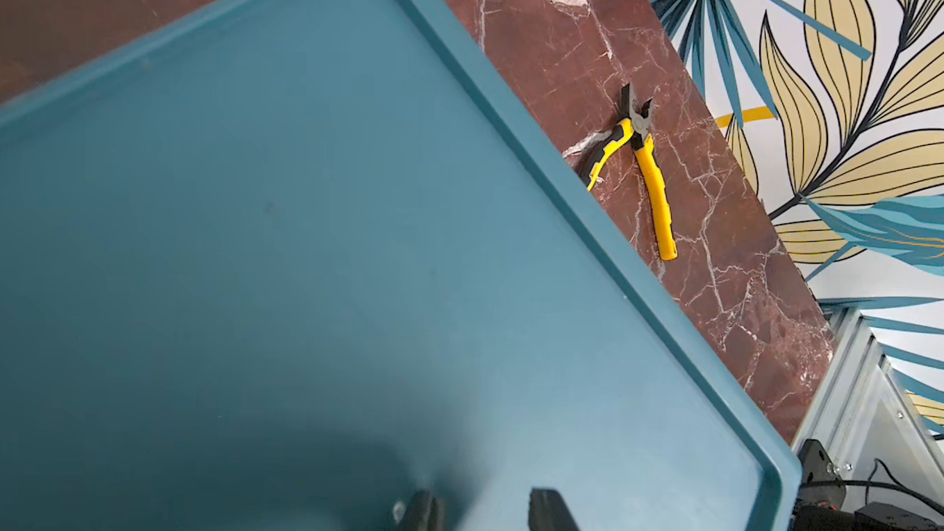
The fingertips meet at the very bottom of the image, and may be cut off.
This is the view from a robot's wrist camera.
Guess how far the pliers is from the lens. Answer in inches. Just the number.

18.9

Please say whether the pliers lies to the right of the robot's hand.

yes

